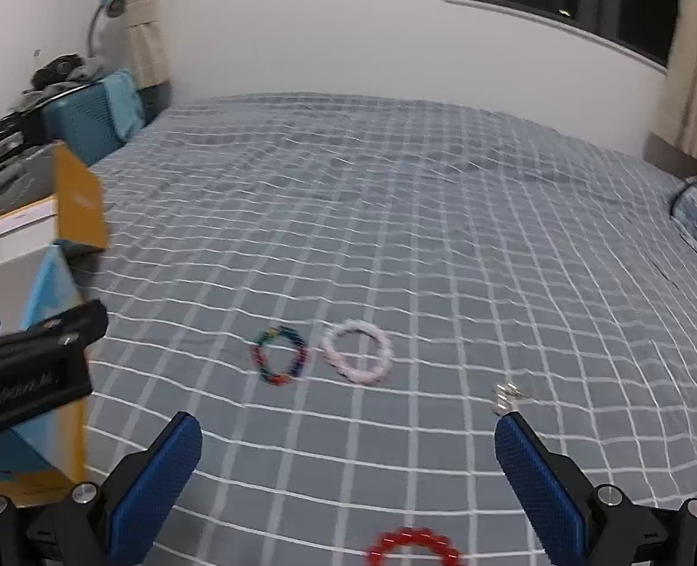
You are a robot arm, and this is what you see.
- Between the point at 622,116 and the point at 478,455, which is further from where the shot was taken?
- The point at 622,116
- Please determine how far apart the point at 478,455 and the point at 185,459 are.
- About 254 mm
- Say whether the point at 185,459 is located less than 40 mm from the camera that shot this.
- No
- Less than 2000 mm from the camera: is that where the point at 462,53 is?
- Yes
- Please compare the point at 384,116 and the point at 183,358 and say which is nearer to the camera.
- The point at 183,358
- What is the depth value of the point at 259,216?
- About 588 mm
